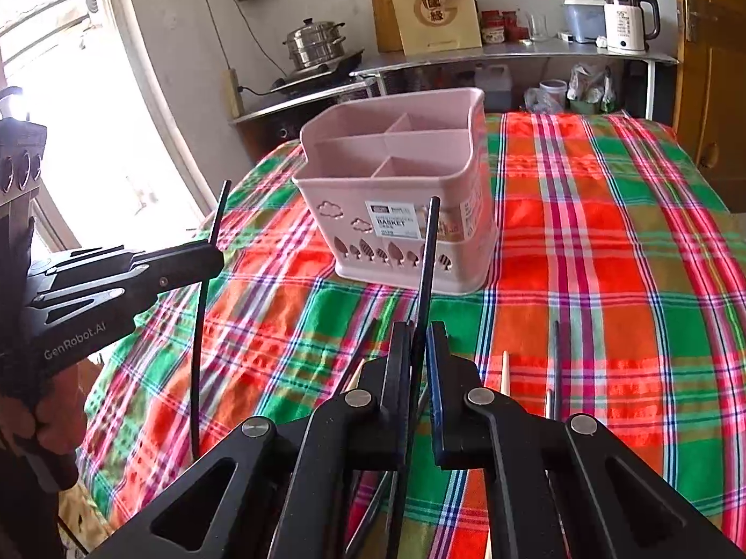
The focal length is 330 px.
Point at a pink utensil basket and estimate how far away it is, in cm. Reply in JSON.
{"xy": [379, 156], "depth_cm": 26.1}
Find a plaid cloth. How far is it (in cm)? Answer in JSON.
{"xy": [618, 244], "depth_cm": 26.0}
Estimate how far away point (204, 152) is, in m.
1.178
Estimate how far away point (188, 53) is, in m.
0.962
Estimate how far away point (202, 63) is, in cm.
104.7
